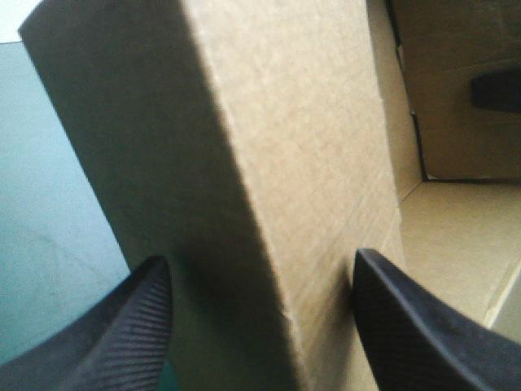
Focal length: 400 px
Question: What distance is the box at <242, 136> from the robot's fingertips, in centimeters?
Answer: Close to 5.3 centimeters.

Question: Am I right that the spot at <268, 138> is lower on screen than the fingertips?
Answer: No.

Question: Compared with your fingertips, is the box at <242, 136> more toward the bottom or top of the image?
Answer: The box at <242, 136> is closer to the top edge than the fingertips.

